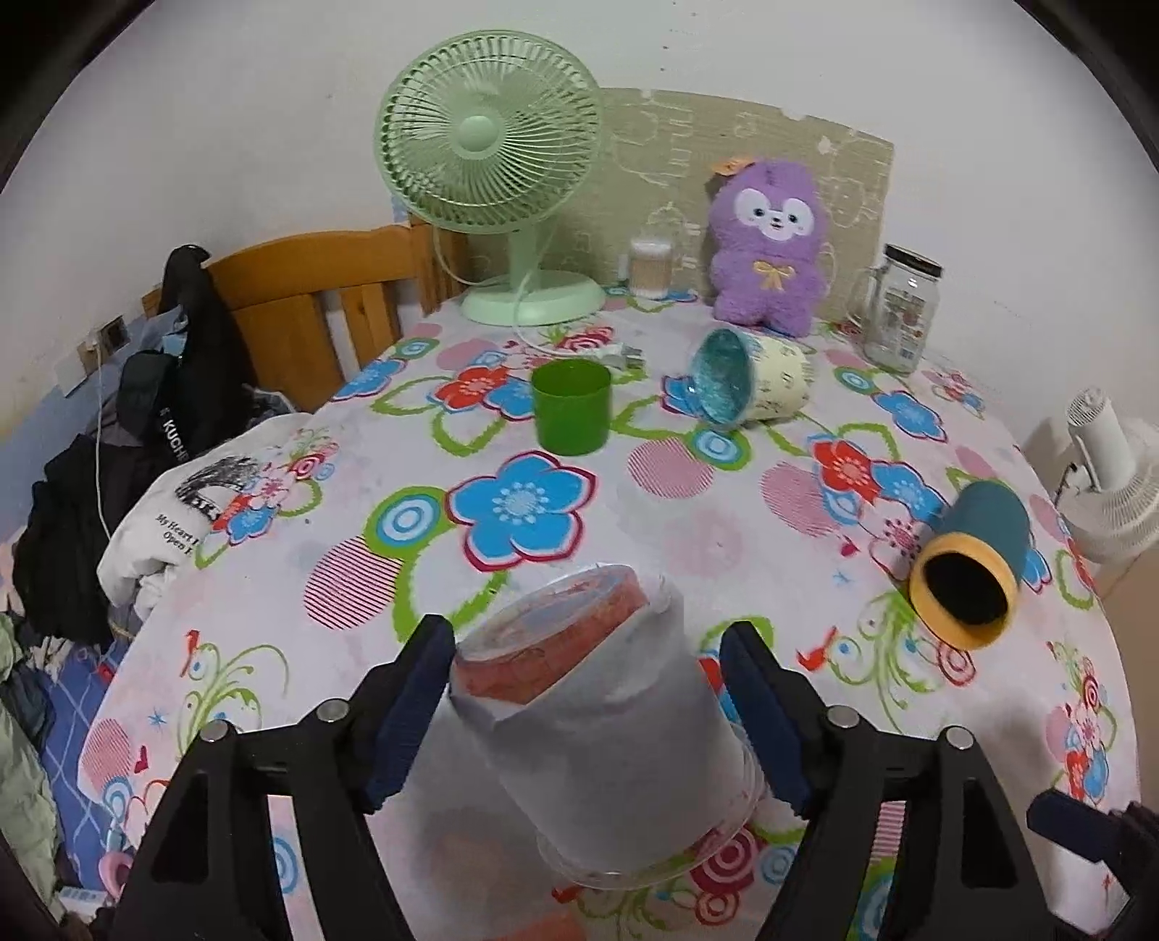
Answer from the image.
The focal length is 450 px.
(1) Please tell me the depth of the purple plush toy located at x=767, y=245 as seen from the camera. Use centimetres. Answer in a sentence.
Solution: Seen from the camera, the purple plush toy located at x=767, y=245 lies at a depth of 39.5 centimetres.
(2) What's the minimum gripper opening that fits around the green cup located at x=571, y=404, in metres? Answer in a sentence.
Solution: Side to side, the width of the green cup located at x=571, y=404 is about 0.048 metres.
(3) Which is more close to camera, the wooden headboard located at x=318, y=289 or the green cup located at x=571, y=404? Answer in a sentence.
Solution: Checking the wooden headboard located at x=318, y=289 against the green cup located at x=571, y=404, the one with less depth is the green cup.
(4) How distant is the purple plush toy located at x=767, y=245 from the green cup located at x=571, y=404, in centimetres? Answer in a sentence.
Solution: The distance separating the green cup located at x=571, y=404 and the purple plush toy located at x=767, y=245 is roughly 33.3 centimetres.
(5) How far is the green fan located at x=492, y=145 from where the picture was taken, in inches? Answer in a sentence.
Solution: The range from the camera to the green fan located at x=492, y=145 is 11.2 inches.
